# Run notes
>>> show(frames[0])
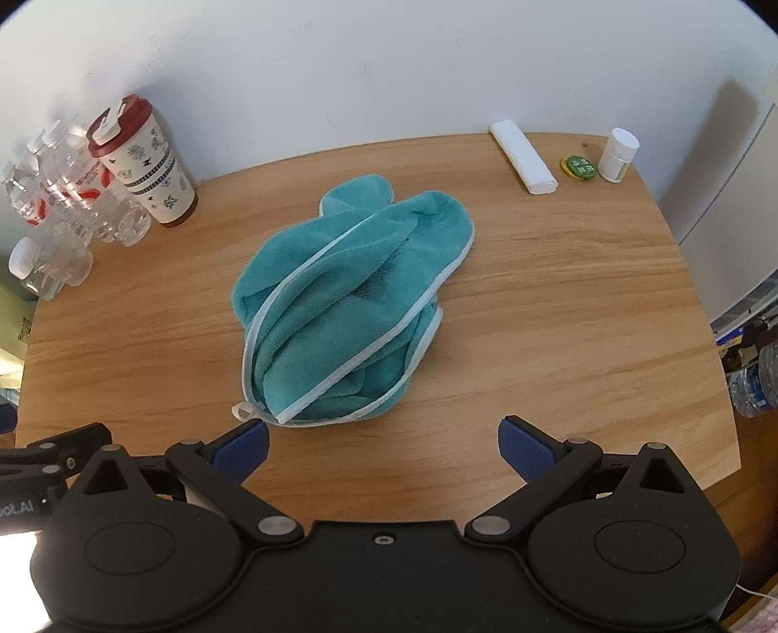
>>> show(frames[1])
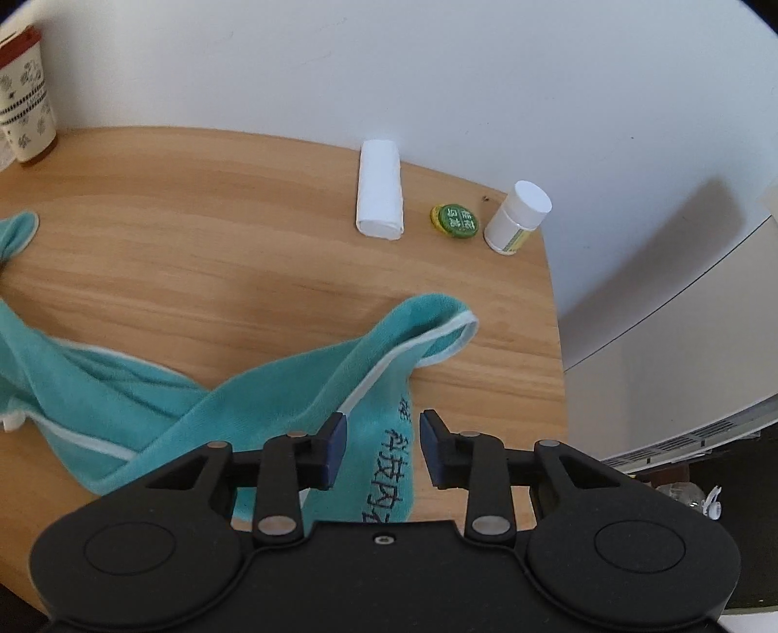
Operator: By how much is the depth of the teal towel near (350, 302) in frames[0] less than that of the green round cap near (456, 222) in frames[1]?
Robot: 5.6 cm.
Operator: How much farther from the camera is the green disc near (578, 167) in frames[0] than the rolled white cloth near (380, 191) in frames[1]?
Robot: 5.6 cm.
